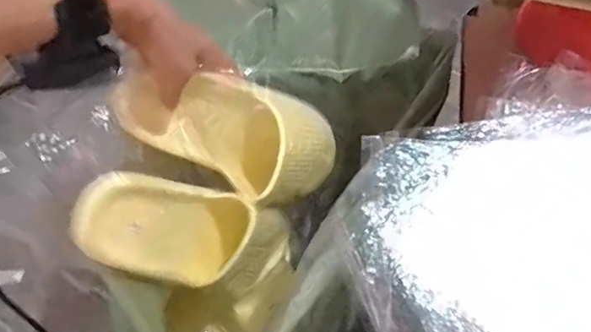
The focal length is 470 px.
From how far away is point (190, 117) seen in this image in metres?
0.45

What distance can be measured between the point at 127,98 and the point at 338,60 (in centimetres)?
30.6

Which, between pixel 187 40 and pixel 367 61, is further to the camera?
pixel 367 61

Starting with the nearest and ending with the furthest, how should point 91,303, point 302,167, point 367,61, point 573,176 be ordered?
point 573,176
point 302,167
point 367,61
point 91,303

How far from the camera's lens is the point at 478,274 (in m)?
0.39

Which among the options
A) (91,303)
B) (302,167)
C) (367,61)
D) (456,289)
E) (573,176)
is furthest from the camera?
(91,303)

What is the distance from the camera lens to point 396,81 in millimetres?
628

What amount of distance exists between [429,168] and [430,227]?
5.5 centimetres

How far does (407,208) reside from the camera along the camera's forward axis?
416 millimetres

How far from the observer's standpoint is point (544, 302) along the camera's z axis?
1.249ft

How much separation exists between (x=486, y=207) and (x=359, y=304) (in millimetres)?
145

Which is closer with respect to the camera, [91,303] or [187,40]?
[187,40]

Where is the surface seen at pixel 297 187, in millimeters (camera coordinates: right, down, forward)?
(2, 25, 535)

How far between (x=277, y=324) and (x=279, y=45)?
36.8 cm

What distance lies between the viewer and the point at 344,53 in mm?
614

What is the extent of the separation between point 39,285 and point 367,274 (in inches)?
39.09

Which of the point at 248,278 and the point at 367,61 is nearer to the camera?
the point at 248,278

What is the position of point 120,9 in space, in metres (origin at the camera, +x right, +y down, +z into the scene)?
(-0.127, -0.113, 0.340)

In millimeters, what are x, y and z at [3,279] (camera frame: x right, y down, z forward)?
(-711, 276, 1145)

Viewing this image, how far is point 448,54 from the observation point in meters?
0.59

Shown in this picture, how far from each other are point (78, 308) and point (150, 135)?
0.82 metres

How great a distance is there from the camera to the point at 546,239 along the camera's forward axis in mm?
408

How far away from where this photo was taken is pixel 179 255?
453 mm
